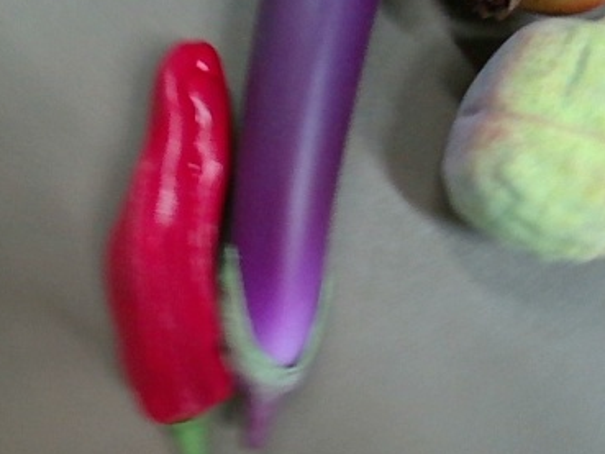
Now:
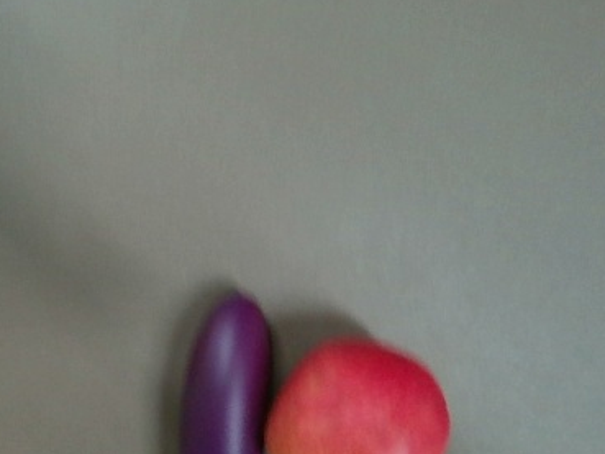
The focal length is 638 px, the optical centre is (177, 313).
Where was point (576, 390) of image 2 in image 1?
out of view
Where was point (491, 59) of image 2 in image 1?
out of view
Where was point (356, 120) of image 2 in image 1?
out of view
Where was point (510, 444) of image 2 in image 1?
out of view
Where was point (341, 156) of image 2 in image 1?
out of view
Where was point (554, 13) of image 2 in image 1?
out of view
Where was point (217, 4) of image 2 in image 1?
out of view
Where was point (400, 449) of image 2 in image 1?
out of view
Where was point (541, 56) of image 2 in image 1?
out of view
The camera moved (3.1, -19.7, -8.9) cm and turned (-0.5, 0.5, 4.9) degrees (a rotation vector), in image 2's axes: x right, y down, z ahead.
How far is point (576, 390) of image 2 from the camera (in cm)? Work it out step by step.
Match in image 1: out of view, so can't triangulate
Depth by eye ≈ 30.8 cm
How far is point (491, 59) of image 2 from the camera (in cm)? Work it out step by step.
Match in image 1: out of view, so can't triangulate
Depth by eye ≈ 27.5 cm
